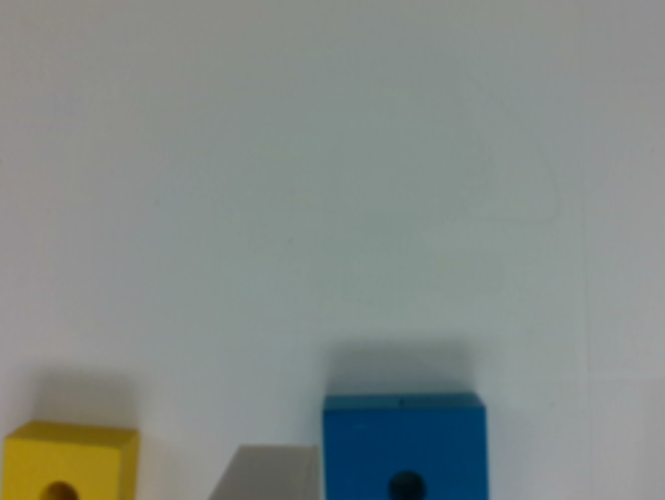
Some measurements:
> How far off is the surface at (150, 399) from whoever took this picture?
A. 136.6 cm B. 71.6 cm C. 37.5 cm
C. 37.5 cm
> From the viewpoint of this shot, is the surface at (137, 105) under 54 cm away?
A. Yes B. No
A. Yes
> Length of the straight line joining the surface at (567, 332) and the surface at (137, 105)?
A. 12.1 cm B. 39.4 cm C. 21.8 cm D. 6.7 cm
C. 21.8 cm
